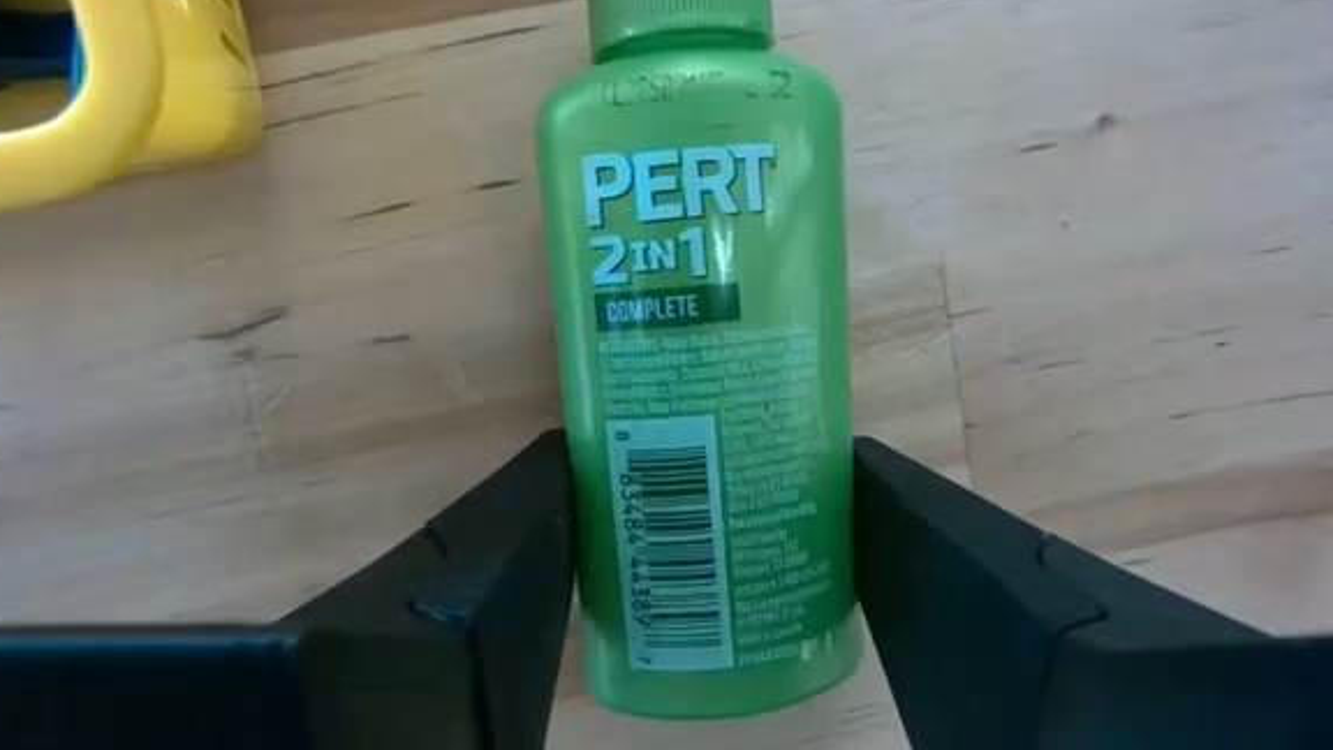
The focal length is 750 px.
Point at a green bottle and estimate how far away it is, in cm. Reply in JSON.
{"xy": [690, 135], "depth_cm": 8.1}
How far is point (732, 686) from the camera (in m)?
0.086
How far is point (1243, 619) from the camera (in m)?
0.131
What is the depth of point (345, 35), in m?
0.105
